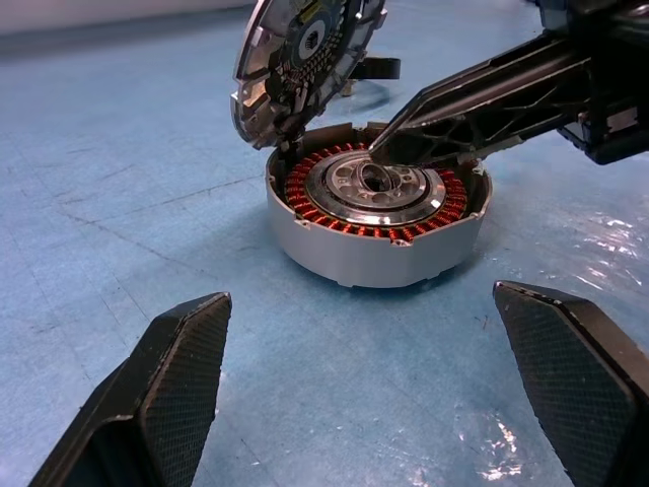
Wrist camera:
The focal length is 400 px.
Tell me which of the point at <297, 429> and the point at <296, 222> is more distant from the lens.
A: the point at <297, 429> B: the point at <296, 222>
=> B
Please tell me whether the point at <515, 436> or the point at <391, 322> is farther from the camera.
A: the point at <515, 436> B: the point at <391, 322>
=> B
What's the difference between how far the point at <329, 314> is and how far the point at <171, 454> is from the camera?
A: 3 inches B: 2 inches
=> A
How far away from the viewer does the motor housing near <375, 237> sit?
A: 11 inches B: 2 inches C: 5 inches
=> C
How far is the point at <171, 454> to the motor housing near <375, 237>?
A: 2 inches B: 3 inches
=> B
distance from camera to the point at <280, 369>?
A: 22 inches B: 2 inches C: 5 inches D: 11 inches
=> C
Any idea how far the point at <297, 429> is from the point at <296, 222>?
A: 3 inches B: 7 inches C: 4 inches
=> A
